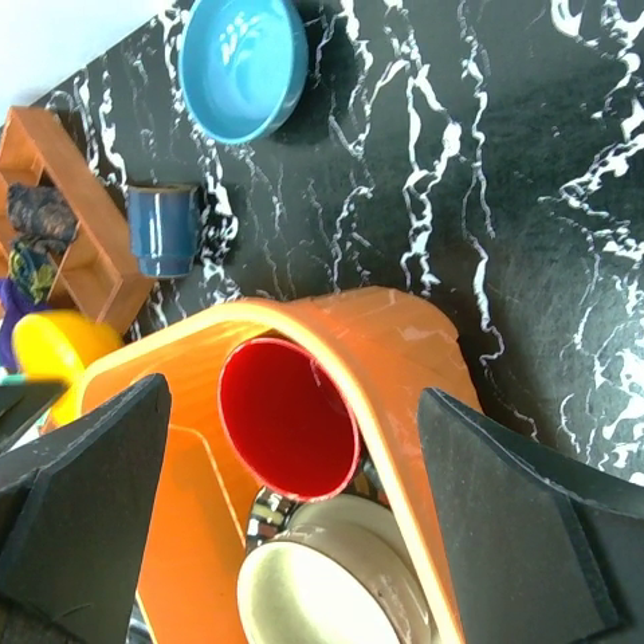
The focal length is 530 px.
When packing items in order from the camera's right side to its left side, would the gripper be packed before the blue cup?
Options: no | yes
yes

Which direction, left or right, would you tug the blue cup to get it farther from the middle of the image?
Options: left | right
left

